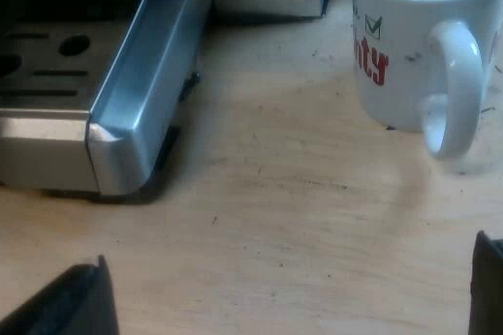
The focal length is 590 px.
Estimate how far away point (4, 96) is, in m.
0.33
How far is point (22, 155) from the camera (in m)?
0.32
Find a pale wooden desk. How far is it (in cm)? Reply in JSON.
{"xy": [284, 213], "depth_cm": 33.3}
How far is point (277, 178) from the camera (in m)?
0.35
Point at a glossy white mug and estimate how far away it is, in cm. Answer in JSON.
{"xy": [420, 39], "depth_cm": 29.7}
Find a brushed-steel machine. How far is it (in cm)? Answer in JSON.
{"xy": [138, 96], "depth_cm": 32.7}
